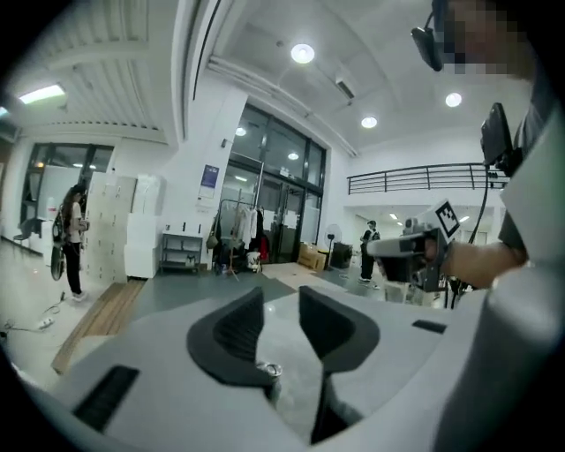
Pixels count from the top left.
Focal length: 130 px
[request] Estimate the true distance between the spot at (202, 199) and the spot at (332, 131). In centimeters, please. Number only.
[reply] 475.3
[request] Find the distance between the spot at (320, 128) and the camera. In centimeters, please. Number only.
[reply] 410.4
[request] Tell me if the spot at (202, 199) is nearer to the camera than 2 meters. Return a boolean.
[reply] False
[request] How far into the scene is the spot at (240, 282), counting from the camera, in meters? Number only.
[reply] 2.325
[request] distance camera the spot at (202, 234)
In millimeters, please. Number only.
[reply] 2439
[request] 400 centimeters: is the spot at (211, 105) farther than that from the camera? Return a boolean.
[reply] False
